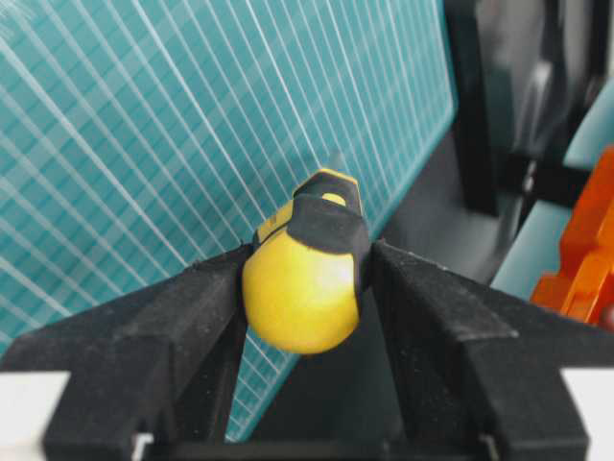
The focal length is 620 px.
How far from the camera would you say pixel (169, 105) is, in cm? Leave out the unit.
24.7
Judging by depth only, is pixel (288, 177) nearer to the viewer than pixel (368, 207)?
yes
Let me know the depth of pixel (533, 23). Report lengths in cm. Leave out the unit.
48.4
